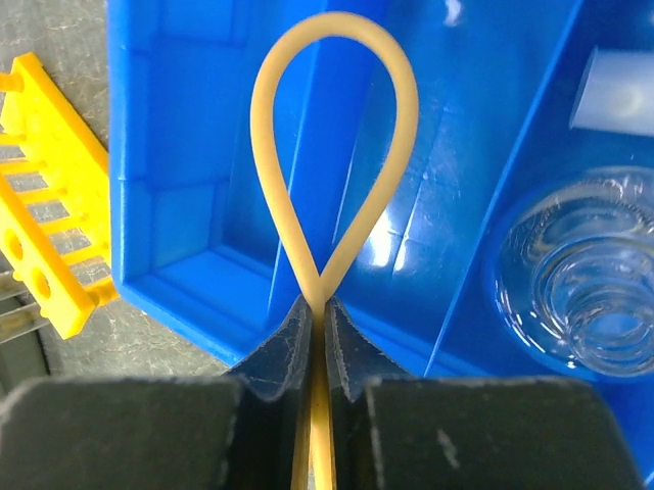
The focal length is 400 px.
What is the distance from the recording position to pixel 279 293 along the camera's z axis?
20.6cm

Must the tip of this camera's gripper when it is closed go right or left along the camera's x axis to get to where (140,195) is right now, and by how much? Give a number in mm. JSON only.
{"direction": "left", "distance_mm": 94}

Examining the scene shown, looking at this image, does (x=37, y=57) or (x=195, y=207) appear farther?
(x=37, y=57)

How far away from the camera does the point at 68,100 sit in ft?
1.09

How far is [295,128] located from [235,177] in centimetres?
5.5

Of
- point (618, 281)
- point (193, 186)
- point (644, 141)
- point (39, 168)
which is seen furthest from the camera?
point (39, 168)

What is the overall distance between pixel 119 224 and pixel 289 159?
102 millimetres

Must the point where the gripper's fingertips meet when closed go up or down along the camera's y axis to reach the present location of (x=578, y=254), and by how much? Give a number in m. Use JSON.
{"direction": "up", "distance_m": 0.018}

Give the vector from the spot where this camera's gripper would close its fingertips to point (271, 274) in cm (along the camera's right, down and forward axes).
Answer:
(-3.3, -0.2, 11.1)

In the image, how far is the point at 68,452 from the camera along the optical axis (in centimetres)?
3.0

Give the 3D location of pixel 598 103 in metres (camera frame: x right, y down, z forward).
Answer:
(0.096, -0.050, 0.140)

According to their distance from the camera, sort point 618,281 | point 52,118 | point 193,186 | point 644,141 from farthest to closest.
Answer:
point 52,118 → point 193,186 → point 644,141 → point 618,281

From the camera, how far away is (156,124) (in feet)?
0.65

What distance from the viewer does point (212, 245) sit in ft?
0.90

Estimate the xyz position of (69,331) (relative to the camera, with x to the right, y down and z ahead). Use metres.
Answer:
(-0.162, 0.054, 0.251)

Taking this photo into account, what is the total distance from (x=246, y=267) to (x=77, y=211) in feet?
0.62

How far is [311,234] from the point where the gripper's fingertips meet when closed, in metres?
0.07

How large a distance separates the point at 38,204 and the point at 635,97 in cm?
47.5

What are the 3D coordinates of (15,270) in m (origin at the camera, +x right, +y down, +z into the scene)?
(-0.209, 0.016, 0.267)

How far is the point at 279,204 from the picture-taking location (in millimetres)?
124

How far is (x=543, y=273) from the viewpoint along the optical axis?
14.1 cm

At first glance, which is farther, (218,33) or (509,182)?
(218,33)

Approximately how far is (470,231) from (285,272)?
0.314ft

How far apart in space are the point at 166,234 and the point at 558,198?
0.20 meters

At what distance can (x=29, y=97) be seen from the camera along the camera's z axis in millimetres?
332

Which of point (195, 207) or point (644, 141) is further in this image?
point (195, 207)

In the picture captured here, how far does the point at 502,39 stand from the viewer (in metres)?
0.17
